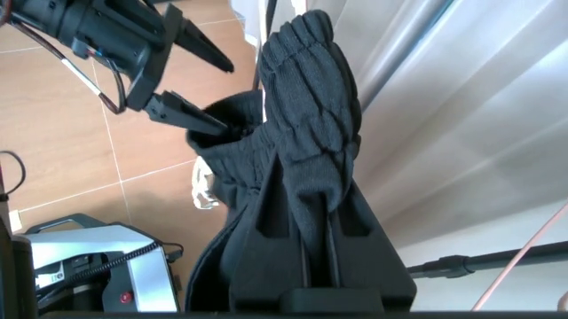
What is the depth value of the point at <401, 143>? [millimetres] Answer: approximately 860mm
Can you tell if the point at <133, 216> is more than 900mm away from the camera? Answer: yes
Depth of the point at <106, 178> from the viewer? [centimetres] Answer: approximately 119.6cm
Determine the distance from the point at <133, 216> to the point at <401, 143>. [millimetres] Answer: approximately 1049mm
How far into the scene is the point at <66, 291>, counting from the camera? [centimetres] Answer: approximately 85.4cm
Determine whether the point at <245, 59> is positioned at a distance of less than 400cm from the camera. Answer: yes
